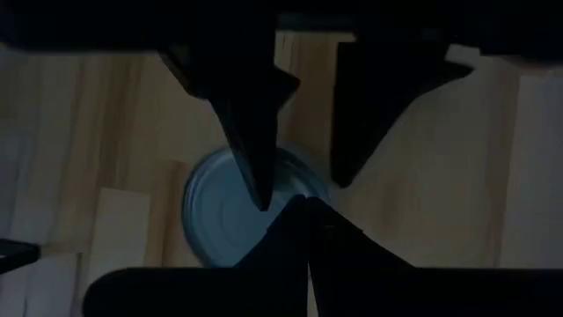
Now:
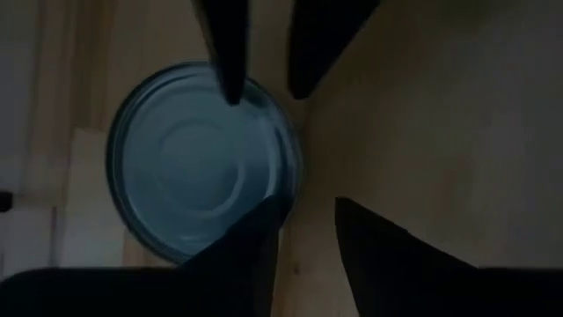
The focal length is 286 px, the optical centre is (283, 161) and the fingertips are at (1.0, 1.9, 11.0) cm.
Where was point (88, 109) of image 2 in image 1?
[113, 174]
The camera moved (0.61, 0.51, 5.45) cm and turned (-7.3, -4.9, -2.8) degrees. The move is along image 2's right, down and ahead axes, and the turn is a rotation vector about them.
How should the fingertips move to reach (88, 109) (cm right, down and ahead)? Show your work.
Same point in image 1: (113, 174)
Lens distortion: small
With the camera's turn undone = (113, 174) rotated by (7.3, 4.9, 2.8) degrees = (144, 130)
Disparity in x = 144 - 88 = 56 px
Pixels from centre = 144 - 283 = -139 px
Depth = (focal length * move right - pixels from centre * move ahead) / disparity = (286 * 0.61 - (-139) * 5.45) / 56 = (174.46 - (-757.55)) / 56 = 932.01 / 56 = 16.6 cm
Right of the camera ~ -11.5 cm
Down from the camera ~ -3.0 cm
Offset = (right, down, depth) - fingertips = (-11.5, -3.0, 16.6) - (1.0, 1.9, 11.0) = (-12.5, -4.9, 5.6) cm
Between the fingers? no
